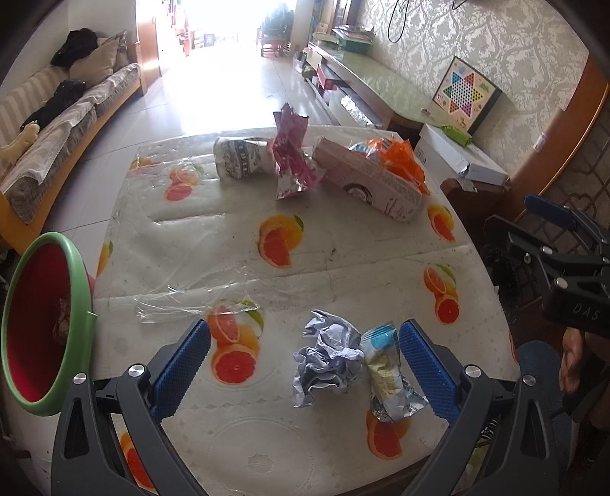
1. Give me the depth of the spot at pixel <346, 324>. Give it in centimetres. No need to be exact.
18cm
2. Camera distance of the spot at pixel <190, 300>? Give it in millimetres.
211mm
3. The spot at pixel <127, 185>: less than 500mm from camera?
yes
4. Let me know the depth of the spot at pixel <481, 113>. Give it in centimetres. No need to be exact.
60cm
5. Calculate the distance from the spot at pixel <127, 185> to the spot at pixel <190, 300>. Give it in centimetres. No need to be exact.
23cm
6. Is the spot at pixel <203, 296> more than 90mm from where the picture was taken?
yes
